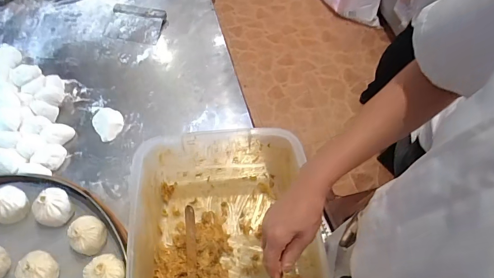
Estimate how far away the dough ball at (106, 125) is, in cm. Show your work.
Edges: (108, 107), (108, 142)
Actual size ≈ 7.8 cm
Size in the image = 142 - 107 = 35 px
Focal length ≈ 340 px
Depth = focal length · actual size / size in the image = 340 · 7.8 / 35 = 75.8 cm
